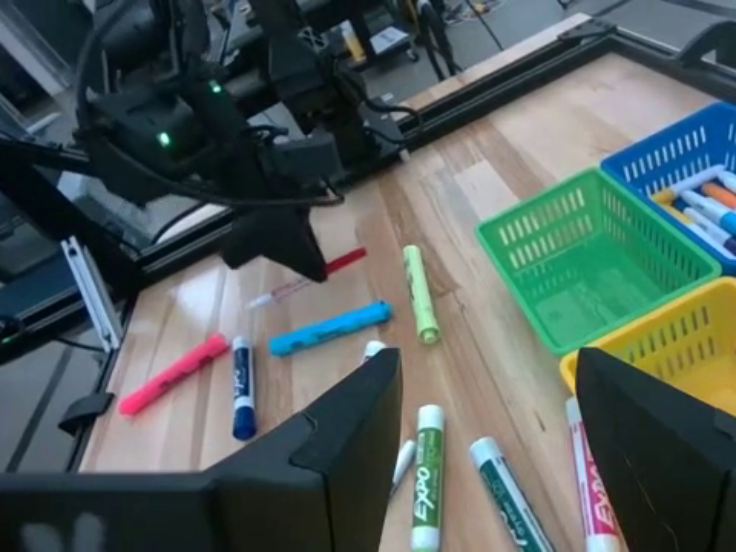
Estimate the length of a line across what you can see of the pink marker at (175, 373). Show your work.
Actual size ≈ 12.0 cm
Edges: (120, 413), (224, 339)
Apparent size = √((224 − 120)² + (413 − 339)²) = 128 px
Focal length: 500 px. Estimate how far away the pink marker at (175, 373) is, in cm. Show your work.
Depth = focal length × actual size / apparent size = 500 × 12.0 / 128 = 46.9 cm
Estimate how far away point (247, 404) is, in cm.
42.2
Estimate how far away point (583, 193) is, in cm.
41.1
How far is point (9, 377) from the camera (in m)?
2.434
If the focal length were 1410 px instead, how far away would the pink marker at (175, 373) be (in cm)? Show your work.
Depth = focal length × actual size / apparent size = 1410 × 12.0 / 128 = 132.2 cm
